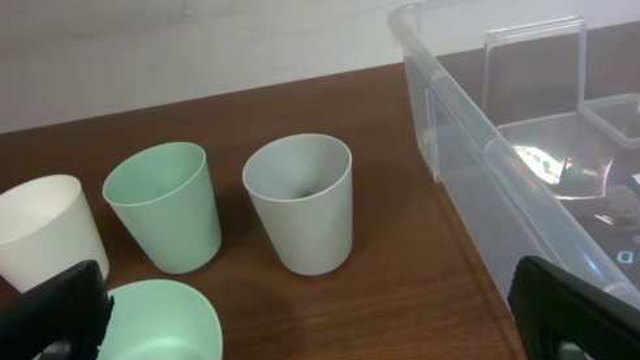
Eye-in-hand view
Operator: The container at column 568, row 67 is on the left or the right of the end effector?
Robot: Right
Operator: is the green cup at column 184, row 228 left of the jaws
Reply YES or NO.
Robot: YES
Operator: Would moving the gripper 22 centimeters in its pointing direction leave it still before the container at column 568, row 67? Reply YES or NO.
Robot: YES
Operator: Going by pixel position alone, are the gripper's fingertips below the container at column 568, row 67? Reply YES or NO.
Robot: YES
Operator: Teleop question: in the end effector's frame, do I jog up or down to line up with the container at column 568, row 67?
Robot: Down
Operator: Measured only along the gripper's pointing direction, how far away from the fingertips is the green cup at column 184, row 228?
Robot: 17.4 centimeters
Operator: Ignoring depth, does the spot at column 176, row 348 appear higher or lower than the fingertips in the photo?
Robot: Lower
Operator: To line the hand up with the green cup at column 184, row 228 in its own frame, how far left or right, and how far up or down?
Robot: 9.4 centimeters left; 12.7 centimeters down
